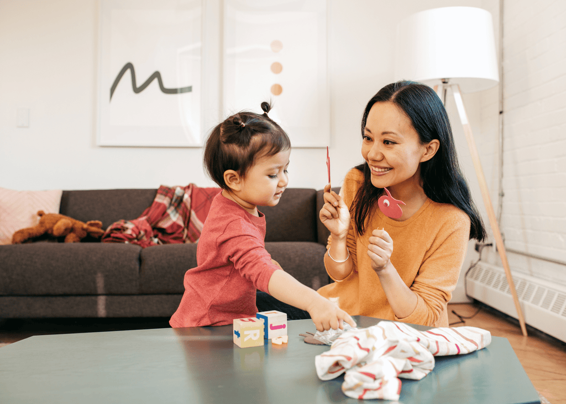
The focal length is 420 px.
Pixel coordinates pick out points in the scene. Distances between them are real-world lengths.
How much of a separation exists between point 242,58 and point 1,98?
1778 mm

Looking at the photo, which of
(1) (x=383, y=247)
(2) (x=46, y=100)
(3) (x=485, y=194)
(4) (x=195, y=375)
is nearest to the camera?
(4) (x=195, y=375)

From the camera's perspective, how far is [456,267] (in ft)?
3.44

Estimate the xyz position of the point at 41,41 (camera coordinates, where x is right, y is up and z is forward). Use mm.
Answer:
(-1770, 1180, 3078)

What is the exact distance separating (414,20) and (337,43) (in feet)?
3.18

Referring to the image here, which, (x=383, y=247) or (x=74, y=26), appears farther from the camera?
(x=74, y=26)

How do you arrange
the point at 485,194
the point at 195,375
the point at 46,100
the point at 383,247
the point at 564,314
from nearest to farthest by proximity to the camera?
the point at 195,375
the point at 383,247
the point at 564,314
the point at 485,194
the point at 46,100

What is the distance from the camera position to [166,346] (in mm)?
729

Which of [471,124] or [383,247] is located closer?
[383,247]

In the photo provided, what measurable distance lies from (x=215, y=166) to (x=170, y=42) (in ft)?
7.96

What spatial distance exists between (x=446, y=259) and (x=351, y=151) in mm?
2213

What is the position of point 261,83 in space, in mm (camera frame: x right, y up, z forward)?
(-163, 883, 3131)

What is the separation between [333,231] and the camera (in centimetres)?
112

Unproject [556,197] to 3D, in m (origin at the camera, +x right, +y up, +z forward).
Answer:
(1.43, 0.03, 2.19)

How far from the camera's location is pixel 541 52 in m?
2.35

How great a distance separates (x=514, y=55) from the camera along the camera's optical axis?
104 inches

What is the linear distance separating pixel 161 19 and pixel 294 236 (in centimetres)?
189

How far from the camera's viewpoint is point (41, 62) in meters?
3.08

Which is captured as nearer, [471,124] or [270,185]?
[270,185]

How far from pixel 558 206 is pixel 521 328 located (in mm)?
702

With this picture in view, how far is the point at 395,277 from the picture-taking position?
944 mm

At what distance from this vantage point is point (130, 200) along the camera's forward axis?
2.82 m

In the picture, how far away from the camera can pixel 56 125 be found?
3080mm
